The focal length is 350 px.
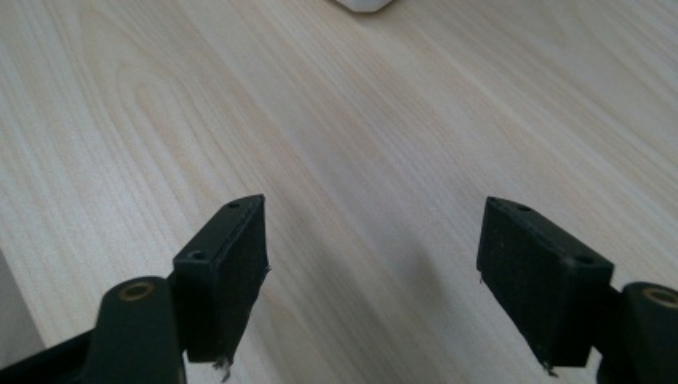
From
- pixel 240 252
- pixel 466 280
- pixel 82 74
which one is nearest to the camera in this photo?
pixel 240 252

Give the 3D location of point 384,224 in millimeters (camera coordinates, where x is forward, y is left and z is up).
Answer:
(132, -17, -13)

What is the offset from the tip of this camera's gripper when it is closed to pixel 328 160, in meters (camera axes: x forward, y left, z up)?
(0.027, 0.013, 0.019)

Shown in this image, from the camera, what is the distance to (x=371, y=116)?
0.15 meters

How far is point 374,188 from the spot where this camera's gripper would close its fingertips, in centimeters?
2.6

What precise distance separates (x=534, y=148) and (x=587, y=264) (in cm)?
9.4

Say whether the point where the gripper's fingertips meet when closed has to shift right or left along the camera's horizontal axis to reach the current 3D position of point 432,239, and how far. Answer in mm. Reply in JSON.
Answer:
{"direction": "right", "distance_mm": 26}

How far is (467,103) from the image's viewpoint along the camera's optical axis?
150mm

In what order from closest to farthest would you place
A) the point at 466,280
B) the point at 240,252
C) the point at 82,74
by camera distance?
the point at 240,252 → the point at 466,280 → the point at 82,74

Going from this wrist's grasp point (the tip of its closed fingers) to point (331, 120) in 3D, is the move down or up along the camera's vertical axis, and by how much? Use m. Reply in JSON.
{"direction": "up", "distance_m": 0.036}

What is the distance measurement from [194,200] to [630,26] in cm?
21.6

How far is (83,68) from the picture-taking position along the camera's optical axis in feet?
0.49

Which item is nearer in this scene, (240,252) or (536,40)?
(240,252)

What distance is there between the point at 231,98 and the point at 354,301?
0.317 feet

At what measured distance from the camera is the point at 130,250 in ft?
0.41

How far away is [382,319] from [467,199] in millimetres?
56

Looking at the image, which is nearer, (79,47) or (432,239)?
(432,239)

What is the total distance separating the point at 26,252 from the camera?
125mm

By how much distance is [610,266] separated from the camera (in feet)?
0.21

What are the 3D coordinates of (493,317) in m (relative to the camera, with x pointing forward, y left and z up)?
(0.122, -0.055, -0.044)

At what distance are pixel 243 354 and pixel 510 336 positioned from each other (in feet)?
0.30

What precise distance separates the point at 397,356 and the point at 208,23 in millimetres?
161

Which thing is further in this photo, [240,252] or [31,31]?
[31,31]

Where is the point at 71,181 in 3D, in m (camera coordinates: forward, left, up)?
(0.134, 0.104, 0.004)

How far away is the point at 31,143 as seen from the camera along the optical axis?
13.8 cm

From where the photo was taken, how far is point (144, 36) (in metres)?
0.16

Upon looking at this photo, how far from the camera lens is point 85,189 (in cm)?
13.3
